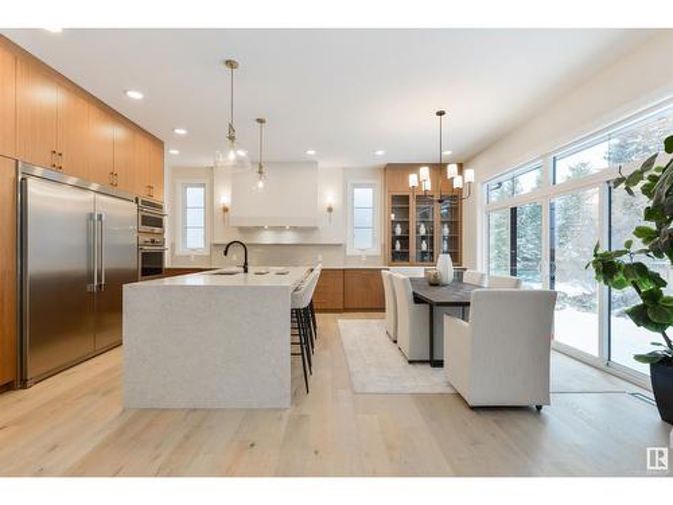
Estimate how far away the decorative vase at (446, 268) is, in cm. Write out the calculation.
Opposite edges: (442, 252), (448, 284)
True size ≈ 36.7 cm
Apparent size = √((448 − 442)² + (284 − 252)²) = 33 px
Focal length ≈ 340 px
Depth = focal length × true size / apparent size = 340 × 36.7 / 33 = 378.1 cm
